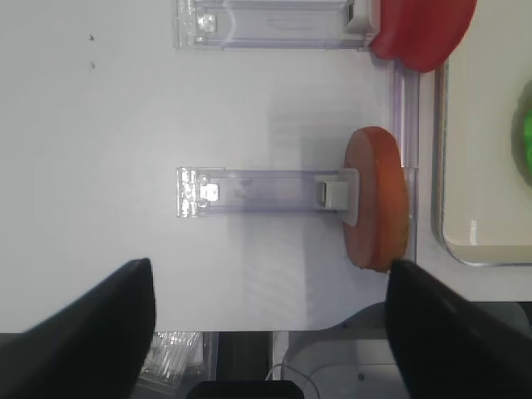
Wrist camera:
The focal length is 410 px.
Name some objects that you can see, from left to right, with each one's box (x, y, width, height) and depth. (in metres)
clear plastic container: [140, 332, 61, 57], 0.330 m
clear plastic container: [173, 0, 202, 49], 0.311 m
clear plastic rail: [177, 167, 180, 51], 0.317 m
orange oval object: [343, 126, 66, 147], 0.231 m
beige tray: [436, 0, 96, 264], 0.328 m

